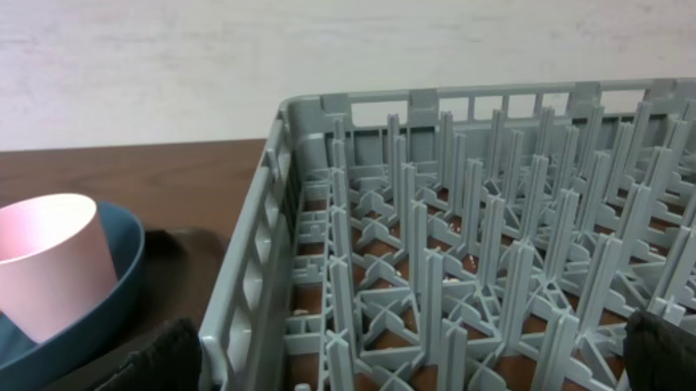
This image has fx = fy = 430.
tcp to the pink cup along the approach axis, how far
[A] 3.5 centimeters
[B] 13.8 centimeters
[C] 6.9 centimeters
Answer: [B] 13.8 centimeters
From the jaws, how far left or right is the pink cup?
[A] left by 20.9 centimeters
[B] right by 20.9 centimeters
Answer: [A] left by 20.9 centimeters
